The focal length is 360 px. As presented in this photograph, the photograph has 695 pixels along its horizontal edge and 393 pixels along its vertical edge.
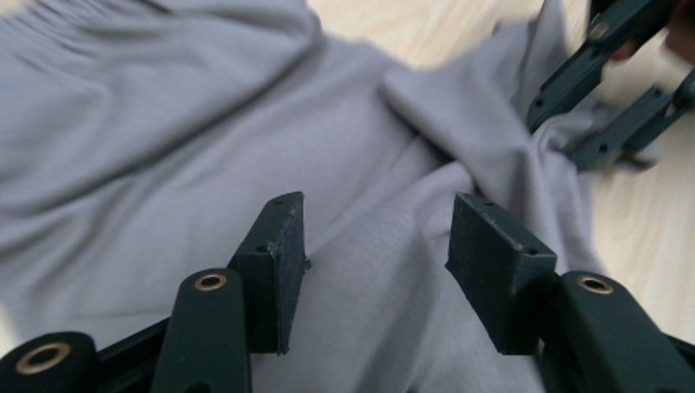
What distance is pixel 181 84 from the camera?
0.587 ft

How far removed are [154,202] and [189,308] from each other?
0.364ft

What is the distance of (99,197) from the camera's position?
15.0cm

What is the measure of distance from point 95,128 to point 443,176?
165mm

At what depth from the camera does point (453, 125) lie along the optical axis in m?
0.174

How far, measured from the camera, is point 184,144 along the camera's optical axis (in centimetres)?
16.9

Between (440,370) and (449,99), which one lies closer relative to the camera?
(440,370)

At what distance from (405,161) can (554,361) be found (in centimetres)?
12.7

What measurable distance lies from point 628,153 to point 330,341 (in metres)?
0.142

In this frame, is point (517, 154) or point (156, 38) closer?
point (517, 154)

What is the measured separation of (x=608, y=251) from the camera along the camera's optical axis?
0.175 metres

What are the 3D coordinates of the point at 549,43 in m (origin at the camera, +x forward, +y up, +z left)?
(0.192, 0.083, -0.110)

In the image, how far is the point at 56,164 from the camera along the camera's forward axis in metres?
0.154

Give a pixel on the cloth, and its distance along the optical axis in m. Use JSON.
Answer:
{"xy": [204, 140], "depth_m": 0.172}

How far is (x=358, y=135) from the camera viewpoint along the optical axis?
0.189 m

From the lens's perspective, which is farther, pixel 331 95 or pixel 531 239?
pixel 331 95

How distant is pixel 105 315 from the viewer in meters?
0.128

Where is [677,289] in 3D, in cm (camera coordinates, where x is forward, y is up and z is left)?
(17.0, -4.5, -15.9)
